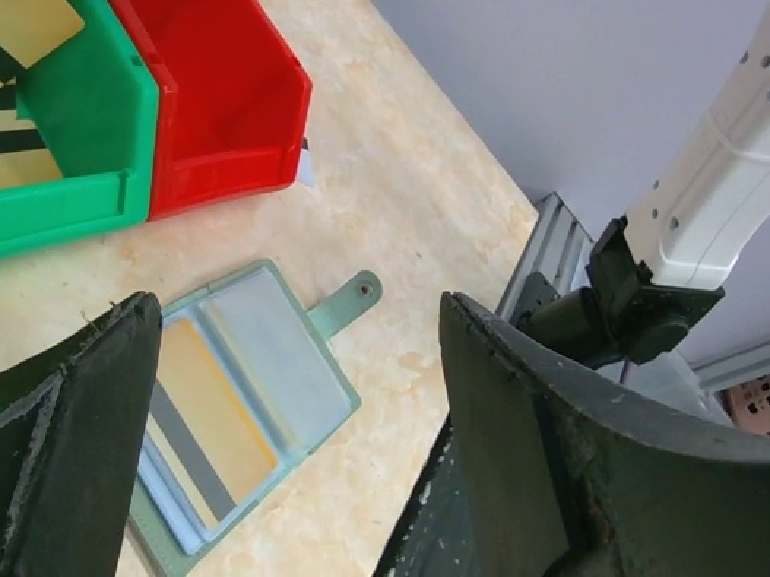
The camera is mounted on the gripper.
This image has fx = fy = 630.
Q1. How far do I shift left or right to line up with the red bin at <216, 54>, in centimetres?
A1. 4.9 to the left

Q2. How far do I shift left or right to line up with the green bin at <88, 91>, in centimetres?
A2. 9.6 to the left

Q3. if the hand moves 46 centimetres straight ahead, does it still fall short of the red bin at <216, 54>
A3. No.

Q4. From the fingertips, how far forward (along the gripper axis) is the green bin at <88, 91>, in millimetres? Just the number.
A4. 151

